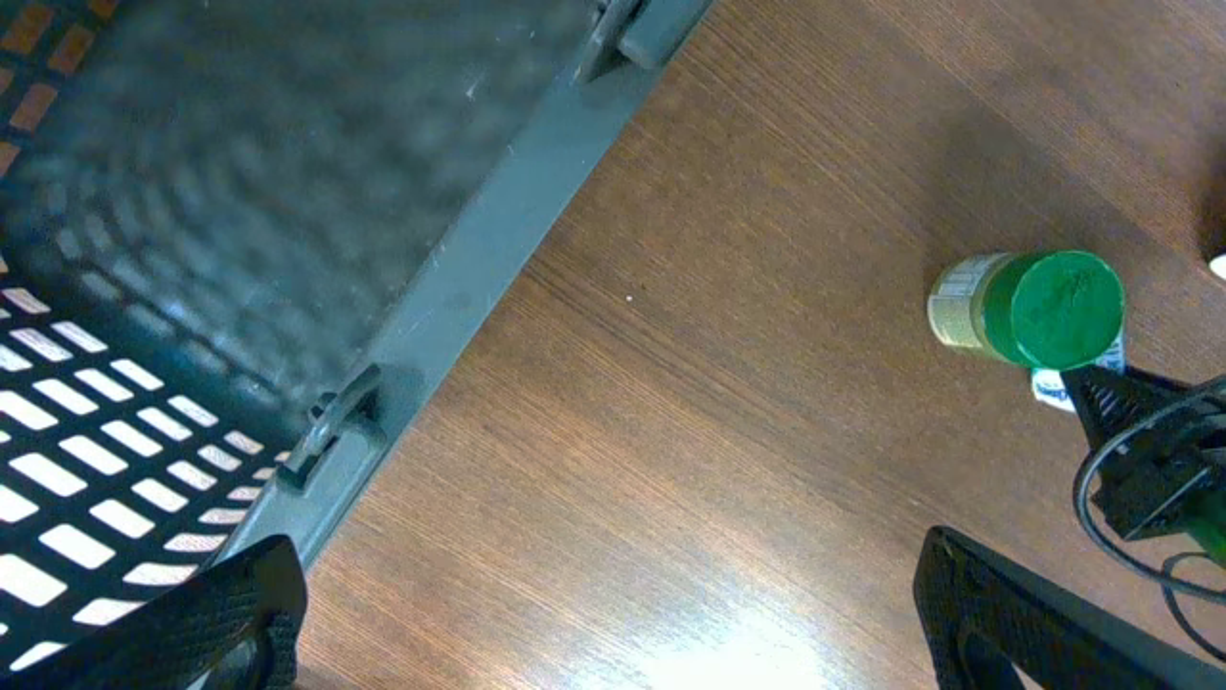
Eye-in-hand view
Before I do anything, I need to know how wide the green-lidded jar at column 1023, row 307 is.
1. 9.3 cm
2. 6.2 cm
2

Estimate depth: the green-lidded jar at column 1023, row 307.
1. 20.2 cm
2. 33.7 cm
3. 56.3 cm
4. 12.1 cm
2

